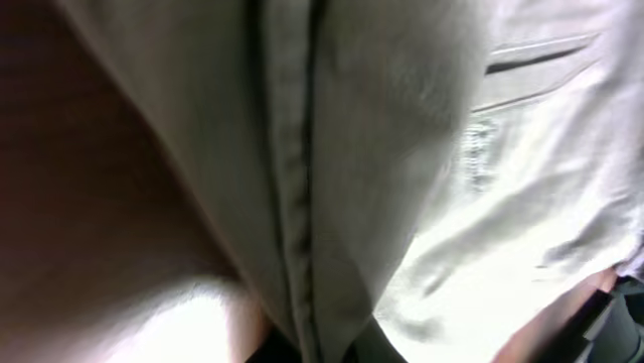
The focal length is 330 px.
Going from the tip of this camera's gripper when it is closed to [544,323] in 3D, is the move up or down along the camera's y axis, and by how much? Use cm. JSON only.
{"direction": "down", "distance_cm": 6.7}

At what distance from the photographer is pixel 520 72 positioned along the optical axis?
5.45 inches

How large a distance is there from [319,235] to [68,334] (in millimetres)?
67

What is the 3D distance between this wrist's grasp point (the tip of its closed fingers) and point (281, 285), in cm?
1.3

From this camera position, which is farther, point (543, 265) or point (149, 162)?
point (543, 265)

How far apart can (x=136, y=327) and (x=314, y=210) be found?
0.06 metres

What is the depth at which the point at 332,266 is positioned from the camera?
0.10 meters

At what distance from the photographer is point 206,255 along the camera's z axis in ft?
0.29

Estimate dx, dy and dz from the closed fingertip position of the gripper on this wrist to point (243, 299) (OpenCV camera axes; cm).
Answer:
(-2.3, 0.2, 0.2)

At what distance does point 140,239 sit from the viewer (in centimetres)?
7.6

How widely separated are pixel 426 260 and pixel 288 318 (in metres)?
0.10

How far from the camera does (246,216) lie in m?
0.09

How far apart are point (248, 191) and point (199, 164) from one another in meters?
0.01

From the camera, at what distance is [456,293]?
170 mm

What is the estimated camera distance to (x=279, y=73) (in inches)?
3.40

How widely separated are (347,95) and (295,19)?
2.7 centimetres

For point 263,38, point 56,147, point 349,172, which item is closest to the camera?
point 56,147

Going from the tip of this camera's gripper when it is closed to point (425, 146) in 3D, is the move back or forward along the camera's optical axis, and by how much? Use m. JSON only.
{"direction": "forward", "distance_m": 0.032}

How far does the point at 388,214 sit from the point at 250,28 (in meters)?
0.08

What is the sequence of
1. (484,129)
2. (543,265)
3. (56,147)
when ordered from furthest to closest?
(543,265), (484,129), (56,147)

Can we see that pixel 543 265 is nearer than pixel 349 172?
No

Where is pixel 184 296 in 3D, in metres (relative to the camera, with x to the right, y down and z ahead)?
(-0.037, 0.031, 0.087)

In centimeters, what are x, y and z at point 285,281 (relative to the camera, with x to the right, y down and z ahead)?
(-1.2, 3.0, 9.9)

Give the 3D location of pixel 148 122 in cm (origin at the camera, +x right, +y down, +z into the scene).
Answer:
(-3.9, -1.3, 7.2)

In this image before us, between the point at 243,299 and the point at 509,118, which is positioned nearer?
the point at 243,299

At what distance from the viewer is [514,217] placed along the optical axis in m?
0.17

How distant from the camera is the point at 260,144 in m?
0.09
